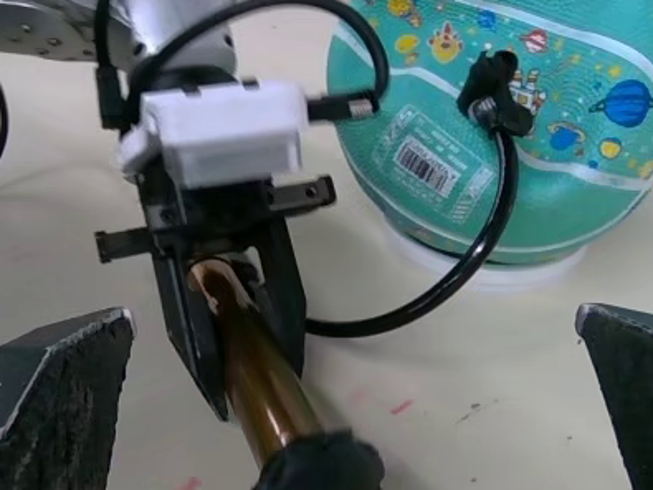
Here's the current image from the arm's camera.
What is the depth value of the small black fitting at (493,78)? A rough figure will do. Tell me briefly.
280 mm or so.

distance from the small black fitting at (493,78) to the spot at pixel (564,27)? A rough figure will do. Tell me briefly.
Approximately 49 mm.

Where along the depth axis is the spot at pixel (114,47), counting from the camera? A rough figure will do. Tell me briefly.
270 mm or so.

